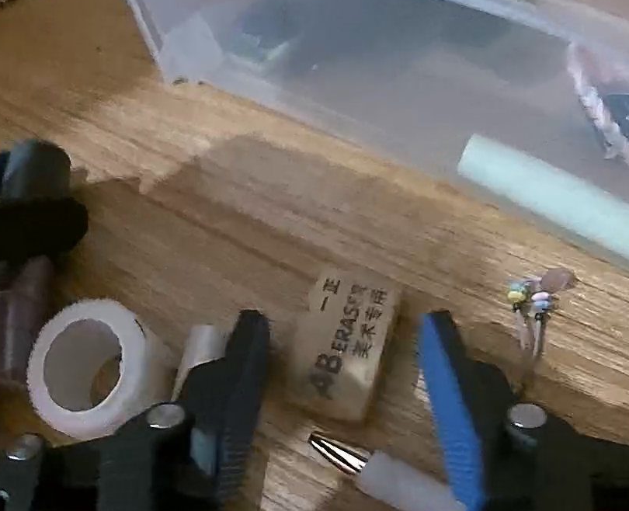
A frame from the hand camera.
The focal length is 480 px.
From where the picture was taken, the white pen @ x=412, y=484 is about 10.2 centimetres away.
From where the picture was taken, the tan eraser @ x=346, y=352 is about 12.0 centimetres away.
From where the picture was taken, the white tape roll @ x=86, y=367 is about 12.5 centimetres away.
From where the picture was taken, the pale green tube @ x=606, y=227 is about 11.9 centimetres away.
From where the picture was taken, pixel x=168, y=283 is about 15.0 centimetres away.
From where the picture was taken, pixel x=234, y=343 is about 10.3 centimetres away.
